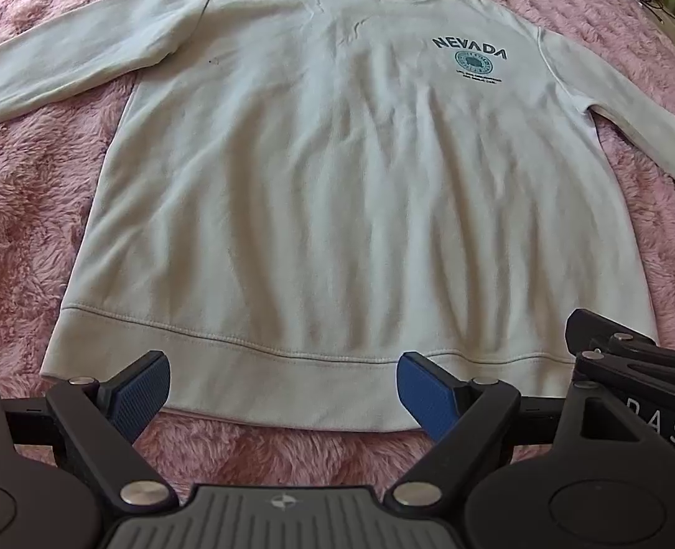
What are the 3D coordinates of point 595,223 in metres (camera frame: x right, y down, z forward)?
(0.246, -0.043, 0.389)

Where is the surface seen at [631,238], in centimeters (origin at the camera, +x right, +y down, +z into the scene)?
(28.5, -2.9, 38.2)

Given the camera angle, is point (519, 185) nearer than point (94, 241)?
No

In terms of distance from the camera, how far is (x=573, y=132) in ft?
1.478

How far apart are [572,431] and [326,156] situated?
1.077ft

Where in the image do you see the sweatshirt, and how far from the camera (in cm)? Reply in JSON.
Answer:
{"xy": [341, 181], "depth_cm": 36.4}

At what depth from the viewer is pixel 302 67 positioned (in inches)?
16.95

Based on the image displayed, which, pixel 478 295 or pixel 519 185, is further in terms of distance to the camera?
pixel 519 185

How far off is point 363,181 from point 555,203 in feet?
0.602

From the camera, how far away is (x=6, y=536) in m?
0.043

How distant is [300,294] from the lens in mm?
311

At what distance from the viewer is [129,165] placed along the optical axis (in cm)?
33.1

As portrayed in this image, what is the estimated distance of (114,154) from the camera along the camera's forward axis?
0.332m

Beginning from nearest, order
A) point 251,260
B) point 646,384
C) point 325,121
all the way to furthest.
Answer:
point 646,384 → point 251,260 → point 325,121

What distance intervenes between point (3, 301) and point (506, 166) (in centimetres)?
43.1

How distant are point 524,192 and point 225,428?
314 millimetres

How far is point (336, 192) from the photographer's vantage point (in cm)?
35.8

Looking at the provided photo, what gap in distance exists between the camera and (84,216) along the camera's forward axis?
1.012 feet
